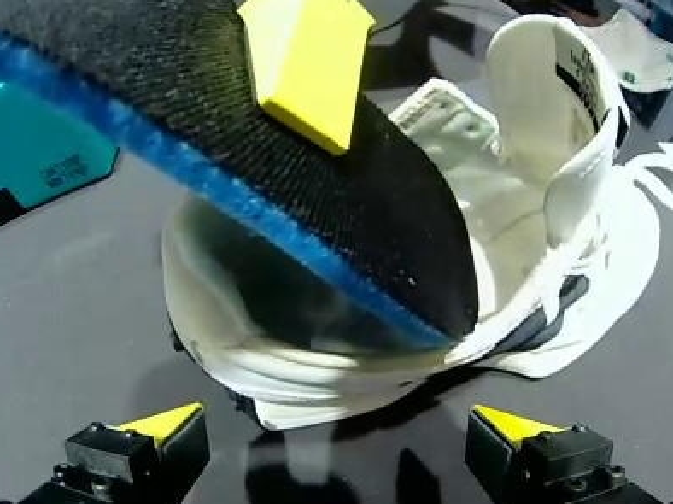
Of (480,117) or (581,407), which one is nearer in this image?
(480,117)

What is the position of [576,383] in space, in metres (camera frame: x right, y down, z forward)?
(0.145, 0.077, 0.173)

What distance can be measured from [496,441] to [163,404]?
181 mm

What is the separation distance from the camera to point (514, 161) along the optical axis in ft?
0.45

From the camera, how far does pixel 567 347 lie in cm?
16.2

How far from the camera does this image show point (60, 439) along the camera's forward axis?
0.17m

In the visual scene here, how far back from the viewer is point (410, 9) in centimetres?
47.4

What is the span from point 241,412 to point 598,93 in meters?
0.21

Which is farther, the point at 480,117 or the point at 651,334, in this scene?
the point at 651,334

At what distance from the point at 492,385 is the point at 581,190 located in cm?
13.4

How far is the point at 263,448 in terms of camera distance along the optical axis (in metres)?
0.17

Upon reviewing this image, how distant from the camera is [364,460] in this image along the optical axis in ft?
0.53

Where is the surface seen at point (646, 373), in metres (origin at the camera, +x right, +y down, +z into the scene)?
(0.211, 0.077, 0.168)

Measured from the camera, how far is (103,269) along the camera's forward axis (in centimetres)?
23.6

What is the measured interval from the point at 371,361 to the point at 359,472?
91mm

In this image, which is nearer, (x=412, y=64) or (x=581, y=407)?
(x=581, y=407)

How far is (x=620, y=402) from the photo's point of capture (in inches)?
6.35

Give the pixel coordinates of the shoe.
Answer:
[537,216]
